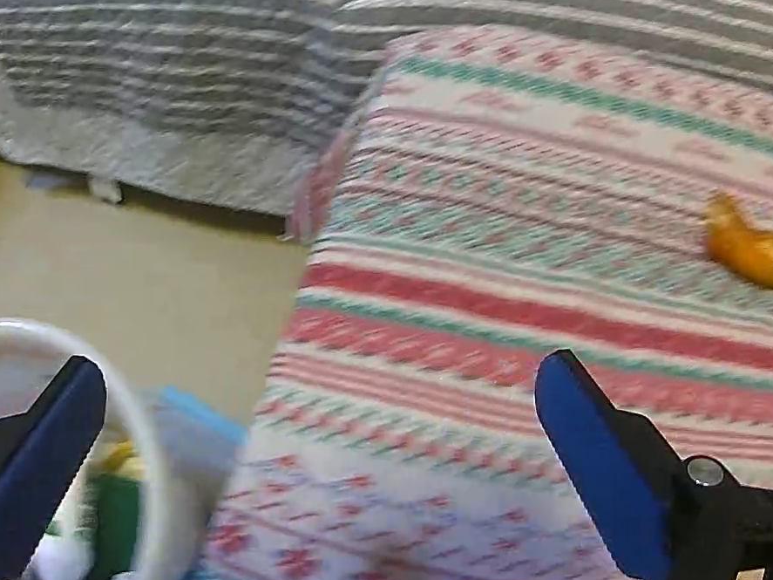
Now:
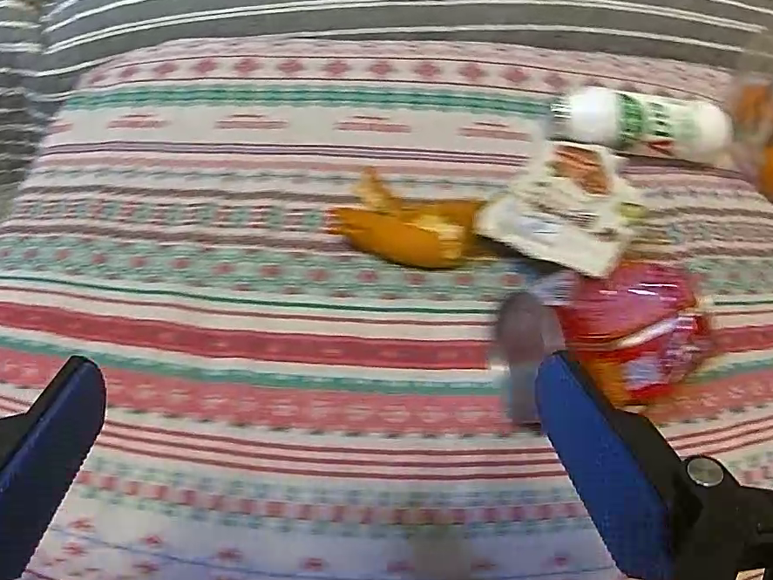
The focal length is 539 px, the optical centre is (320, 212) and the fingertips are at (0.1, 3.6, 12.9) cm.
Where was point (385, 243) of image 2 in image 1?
[741, 260]
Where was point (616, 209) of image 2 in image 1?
out of view
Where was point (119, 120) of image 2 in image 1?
[473, 96]
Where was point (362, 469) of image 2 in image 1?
[736, 451]
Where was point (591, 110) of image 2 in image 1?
out of view
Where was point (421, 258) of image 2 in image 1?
[762, 277]
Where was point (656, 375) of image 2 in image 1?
out of view
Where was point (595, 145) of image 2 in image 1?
out of view
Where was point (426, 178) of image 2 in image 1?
[748, 207]
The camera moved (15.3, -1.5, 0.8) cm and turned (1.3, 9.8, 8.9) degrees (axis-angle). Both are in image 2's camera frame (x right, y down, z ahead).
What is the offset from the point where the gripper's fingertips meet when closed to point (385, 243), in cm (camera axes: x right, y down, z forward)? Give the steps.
Match in image 1: (741, 260)
Lens distortion: too large to triangulate
Depth ~ 24.2 cm
Right of the camera = (x - centre x) * depth / focal length = (385 - 320) * 24.2 / 539 = 2.9 cm
Down from the camera = (y - centre y) * depth / focal length = (243 - 212) * 24.2 / 539 = 1.4 cm
Offset = (right, down, depth) - fingertips = (2.9, 1.4, 24.2) - (0.1, 3.6, 12.9) = (2.8, -2.2, 11.3) cm
Between the fingers? no
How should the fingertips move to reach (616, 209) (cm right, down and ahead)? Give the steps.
Match in image 1: out of view, so can't triangulate
Depth ~ 22.4 cm
Right of the camera ~ 13.8 cm
Down from the camera ~ -0.1 cm
Offset = (right, down, depth) - fingertips = (13.8, -0.1, 22.4) - (0.1, 3.6, 12.9) = (13.7, -3.7, 9.5) cm
Between the fingers? no
